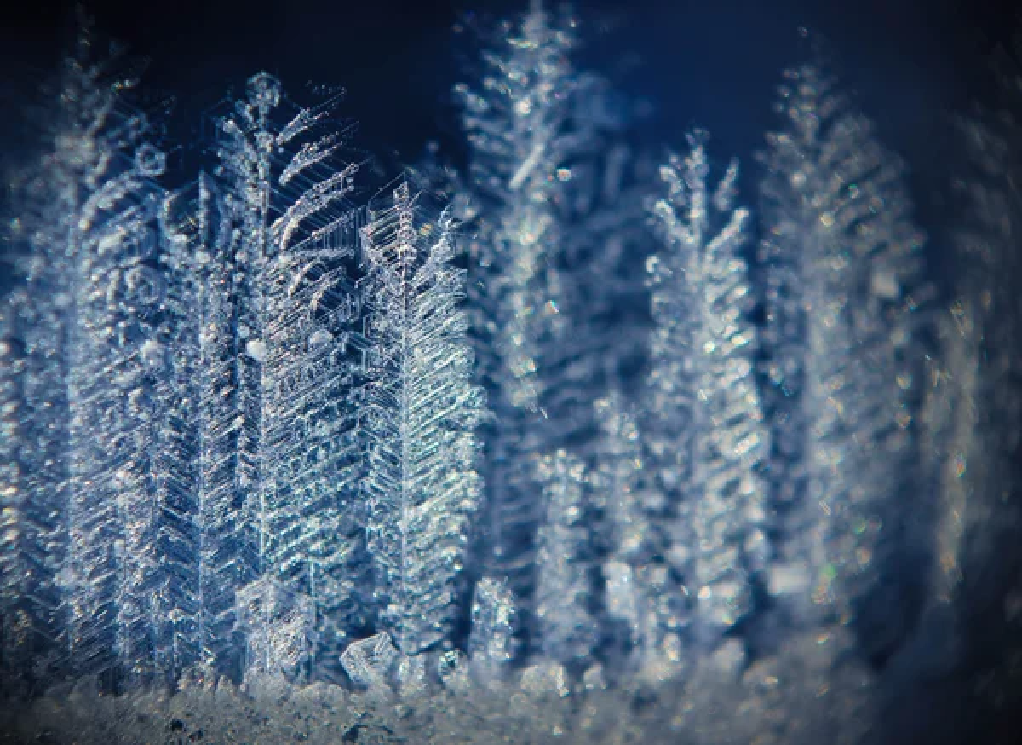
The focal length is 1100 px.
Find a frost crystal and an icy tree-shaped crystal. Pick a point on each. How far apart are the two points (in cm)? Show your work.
Frost crystal: at (842, 352), depth ≈ 2.0 cm
Icy tree-shaped crystal: at (287, 355), depth ≈ 1.9 cm
Offset in the image plane ≈ 1.0 cm
Depth offset = 2.0 - 1.9 = 0.1 cm
Total distance = √(offset in the image plane² + depth offset²) = √(1.0² + 0.1²) = 1.0 cm
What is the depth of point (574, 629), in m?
0.02
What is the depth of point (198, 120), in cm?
1.9
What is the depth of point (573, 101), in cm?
2.0
